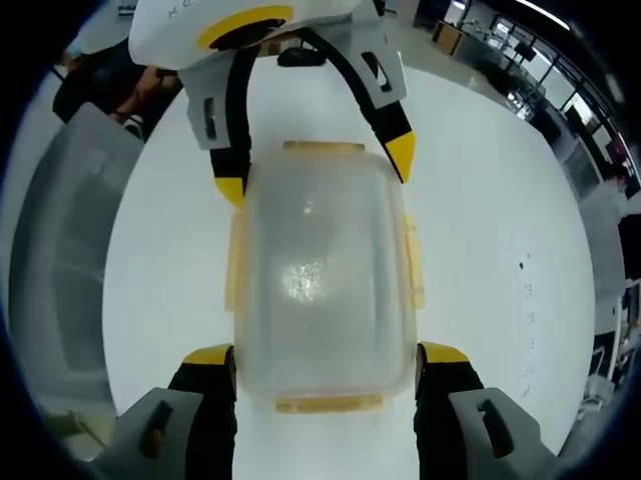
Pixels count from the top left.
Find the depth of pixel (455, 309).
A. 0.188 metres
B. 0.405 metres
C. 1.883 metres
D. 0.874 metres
A. 0.188 metres
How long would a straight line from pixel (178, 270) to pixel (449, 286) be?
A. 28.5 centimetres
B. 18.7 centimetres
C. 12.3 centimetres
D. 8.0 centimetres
A. 28.5 centimetres
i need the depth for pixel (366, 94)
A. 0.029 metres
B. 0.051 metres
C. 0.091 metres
C. 0.091 metres
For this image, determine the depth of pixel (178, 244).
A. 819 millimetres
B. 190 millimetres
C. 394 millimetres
B. 190 millimetres
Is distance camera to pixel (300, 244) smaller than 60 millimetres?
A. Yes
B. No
B. No
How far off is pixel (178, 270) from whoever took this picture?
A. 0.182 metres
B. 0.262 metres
A. 0.182 metres
